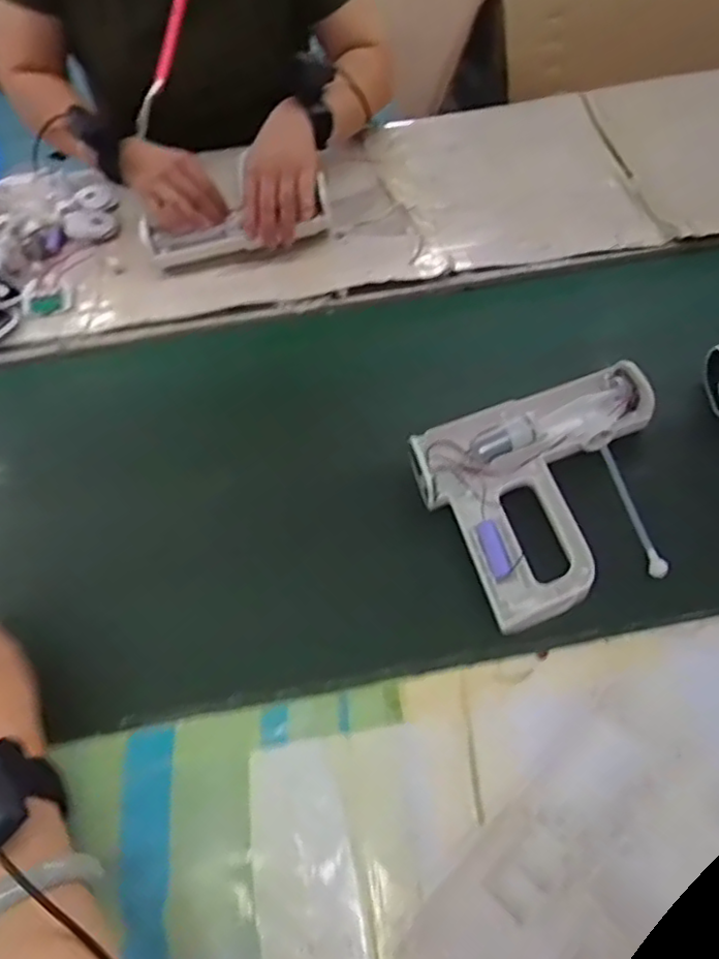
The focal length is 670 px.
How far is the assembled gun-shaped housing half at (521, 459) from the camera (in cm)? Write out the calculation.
Edges: (416, 481), (655, 395)
Actual size ≈ 20.8 cm
Size in pixels = sqrt((655 - 416)^2 + (481 - 395)^2) = 254 px
Distance from the camera = focal length * actual size / size in pixels = 670 * 20.8 / 254 = 54.9 cm
